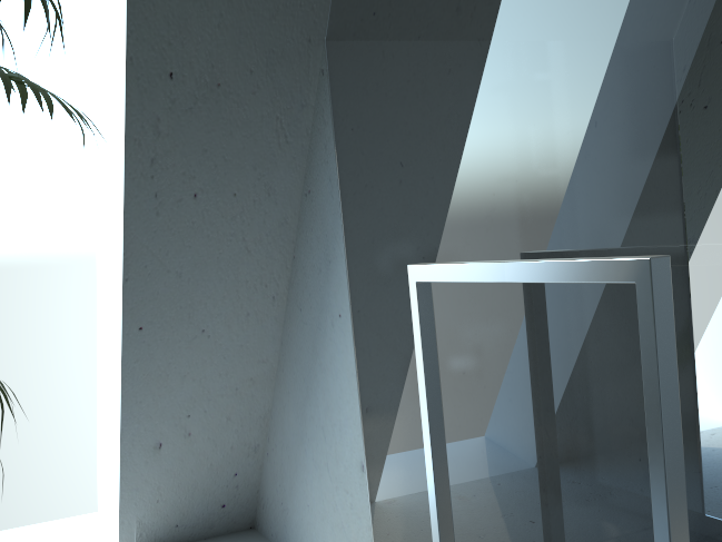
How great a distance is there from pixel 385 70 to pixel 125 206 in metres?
0.73

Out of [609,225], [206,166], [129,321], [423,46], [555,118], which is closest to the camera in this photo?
[609,225]

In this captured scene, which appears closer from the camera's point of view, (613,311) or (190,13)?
(613,311)

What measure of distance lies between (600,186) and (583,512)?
0.50 meters

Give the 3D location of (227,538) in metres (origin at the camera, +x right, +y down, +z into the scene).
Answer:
(-0.43, 0.86, 3.15)

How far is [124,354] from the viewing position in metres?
2.58

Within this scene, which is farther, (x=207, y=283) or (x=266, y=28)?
(x=207, y=283)

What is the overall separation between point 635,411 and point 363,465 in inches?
41.4

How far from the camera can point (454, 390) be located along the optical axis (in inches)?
72.5

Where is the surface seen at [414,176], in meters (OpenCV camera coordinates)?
(0.10, -0.18, 1.91)

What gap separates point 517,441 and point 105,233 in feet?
4.54

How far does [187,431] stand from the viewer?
2.84 m

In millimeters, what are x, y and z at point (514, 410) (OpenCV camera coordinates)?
(259, 235, 1650)

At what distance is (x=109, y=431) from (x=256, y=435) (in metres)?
0.43

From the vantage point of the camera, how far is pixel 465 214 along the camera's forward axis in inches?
68.5

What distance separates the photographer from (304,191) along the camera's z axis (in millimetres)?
2474

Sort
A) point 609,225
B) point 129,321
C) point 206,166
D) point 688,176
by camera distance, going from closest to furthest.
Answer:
point 688,176, point 609,225, point 206,166, point 129,321

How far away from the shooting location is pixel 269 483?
3.02m

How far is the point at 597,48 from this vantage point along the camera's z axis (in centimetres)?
136

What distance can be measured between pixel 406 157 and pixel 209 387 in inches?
44.4

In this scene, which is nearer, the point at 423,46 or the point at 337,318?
the point at 423,46

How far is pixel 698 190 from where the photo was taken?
47.4 inches

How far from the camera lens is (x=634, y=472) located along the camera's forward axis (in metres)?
1.37
